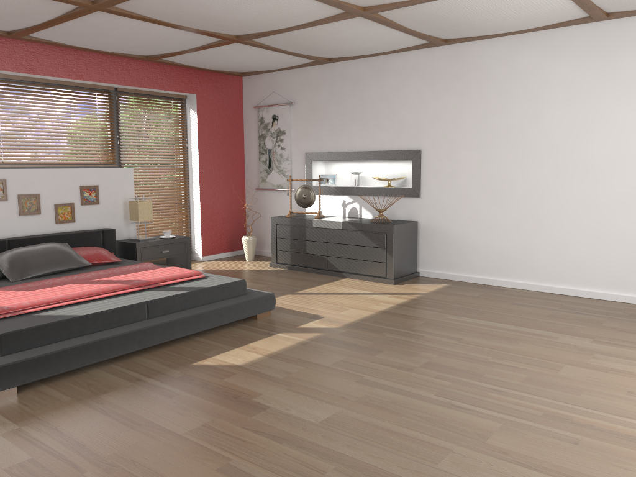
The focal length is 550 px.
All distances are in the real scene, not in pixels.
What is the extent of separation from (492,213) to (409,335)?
82.6 inches

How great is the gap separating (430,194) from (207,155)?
2929 mm

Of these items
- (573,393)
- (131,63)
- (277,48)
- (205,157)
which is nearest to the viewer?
(573,393)

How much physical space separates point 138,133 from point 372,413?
4.90 m

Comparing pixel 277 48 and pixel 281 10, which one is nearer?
pixel 281 10

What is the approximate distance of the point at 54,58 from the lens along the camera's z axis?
5.46 meters

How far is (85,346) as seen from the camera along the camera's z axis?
3.21 meters

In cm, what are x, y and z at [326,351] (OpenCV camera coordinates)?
(5, 74, 360)

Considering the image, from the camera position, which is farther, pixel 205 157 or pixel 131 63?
pixel 205 157

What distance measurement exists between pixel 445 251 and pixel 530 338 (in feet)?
6.84

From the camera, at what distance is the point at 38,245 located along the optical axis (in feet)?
15.6

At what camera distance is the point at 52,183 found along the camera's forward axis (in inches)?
214

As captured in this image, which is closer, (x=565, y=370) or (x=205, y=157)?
(x=565, y=370)

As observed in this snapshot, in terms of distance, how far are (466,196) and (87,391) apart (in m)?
4.02

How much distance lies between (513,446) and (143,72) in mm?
5539

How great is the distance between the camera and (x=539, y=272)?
5.24 m

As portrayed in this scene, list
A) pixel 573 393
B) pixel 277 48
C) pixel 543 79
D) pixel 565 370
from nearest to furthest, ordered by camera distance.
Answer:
pixel 573 393
pixel 565 370
pixel 543 79
pixel 277 48

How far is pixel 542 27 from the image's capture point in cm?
471

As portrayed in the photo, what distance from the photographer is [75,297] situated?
3661 millimetres

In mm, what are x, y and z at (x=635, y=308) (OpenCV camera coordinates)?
(2644, 587, 4584)

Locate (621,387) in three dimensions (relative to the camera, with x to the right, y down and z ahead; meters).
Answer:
(1.63, 0.80, 2.97)

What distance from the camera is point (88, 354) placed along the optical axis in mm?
3219

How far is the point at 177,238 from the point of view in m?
6.12
